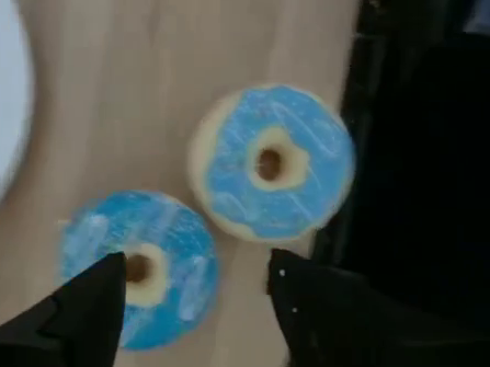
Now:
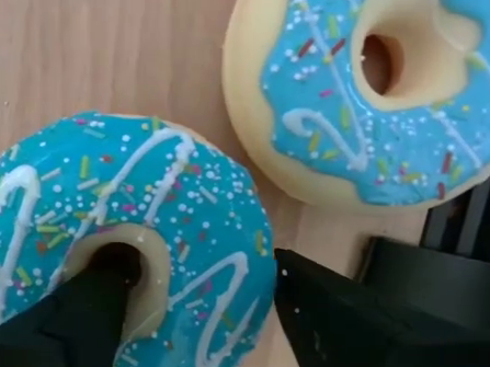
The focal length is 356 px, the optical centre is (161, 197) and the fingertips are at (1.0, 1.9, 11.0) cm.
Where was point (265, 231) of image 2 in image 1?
[211, 245]
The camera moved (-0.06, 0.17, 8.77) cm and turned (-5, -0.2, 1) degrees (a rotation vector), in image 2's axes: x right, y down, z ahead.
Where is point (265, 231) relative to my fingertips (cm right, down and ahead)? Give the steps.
Match in image 1: (211, 245)
Lens distortion: small
Corrected for the turn = (211, 245) rotated by (5, 0.2, -1) degrees = (212, 213)
Shift in x = 212 - 265 = -53 px
Pixels from centre = 212 - 161 = 51 px
Depth = (focal length * move right - pixels from centre * move ahead) / shift = (356 * (-0.06) - 51 * 8.77) / (-53) = (-21.36 - 447.27) / (-53) = -468.63 / (-53) = 8.8 cm
Right of the camera = (x - centre x) * depth / focal length = (265 - 161) * 8.8 / 356 = 2.6 cm
Down from the camera = (y - centre y) * depth / focal length = (231 - 197) * 8.8 / 356 = 0.8 cm
From the fingertips = (right, down, depth) - fingertips = (2.6, 0.8, 8.8) - (1.0, 1.9, 11.0) = (1.6, -1.1, -2.2) cm
Between the fingers? maybe
